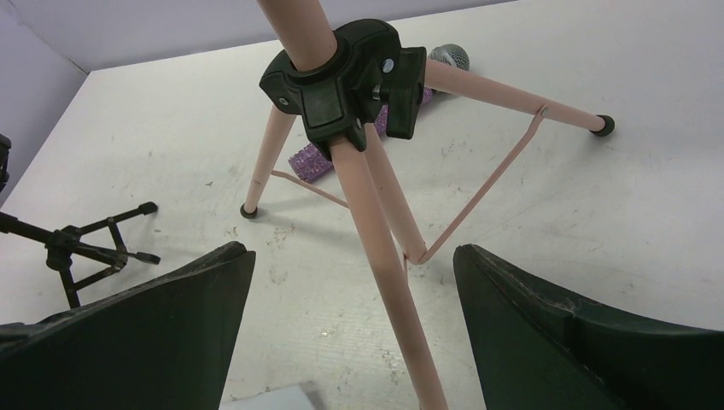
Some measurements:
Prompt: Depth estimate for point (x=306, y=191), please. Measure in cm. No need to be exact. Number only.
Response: 45

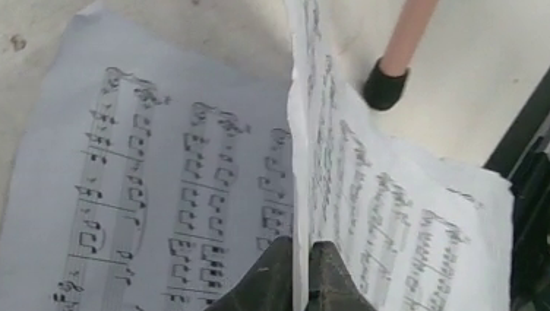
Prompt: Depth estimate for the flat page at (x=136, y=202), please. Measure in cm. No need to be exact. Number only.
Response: 23

